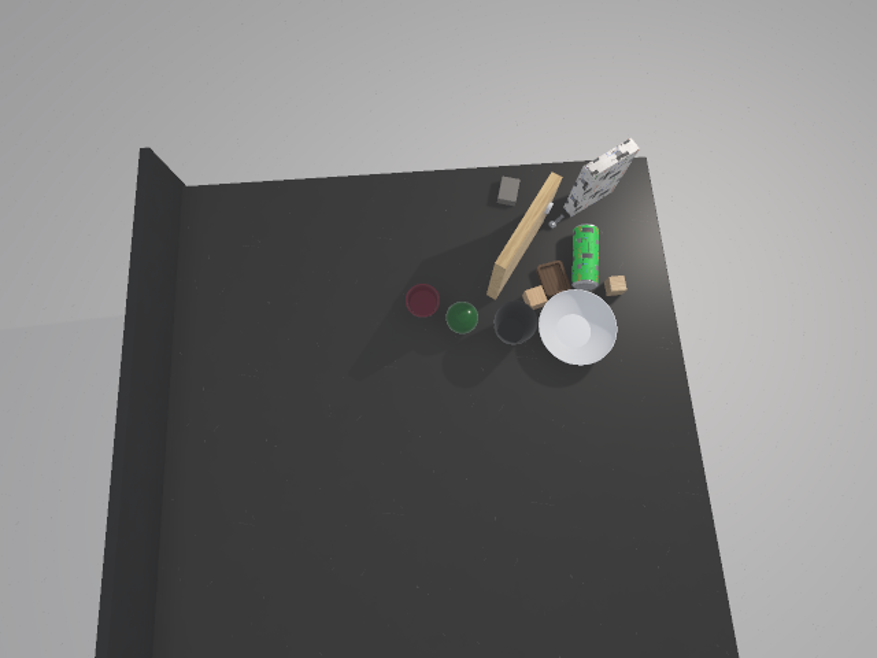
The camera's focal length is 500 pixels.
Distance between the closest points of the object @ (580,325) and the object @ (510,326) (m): 0.014 m
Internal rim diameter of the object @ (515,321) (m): 0.084 m
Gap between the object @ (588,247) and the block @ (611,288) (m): 0.021 m
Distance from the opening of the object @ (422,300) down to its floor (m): 0.020 m
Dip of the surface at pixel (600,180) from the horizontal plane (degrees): 89 deg
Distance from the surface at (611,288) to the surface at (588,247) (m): 0.099 m
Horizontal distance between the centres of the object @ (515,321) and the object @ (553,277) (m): 0.148 m
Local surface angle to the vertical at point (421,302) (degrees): 90 deg
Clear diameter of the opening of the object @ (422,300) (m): 0.067 m
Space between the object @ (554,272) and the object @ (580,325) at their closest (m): 0.018 m
